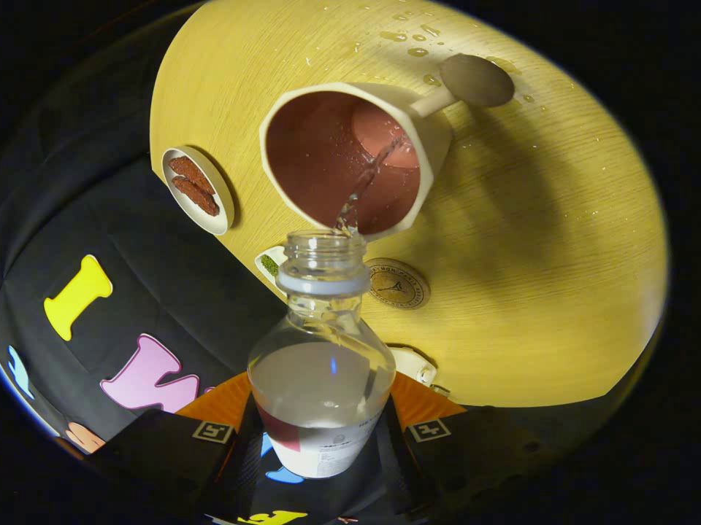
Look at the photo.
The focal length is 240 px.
depth of point (458, 170) (inches) ... 6.3
estimated depth of point (323, 155) (inches) ... 5.4
point (188, 262) observed depth (inches) ... 21.6
Euclidean point (318, 120)–point (458, 170) (inches) ... 4.4
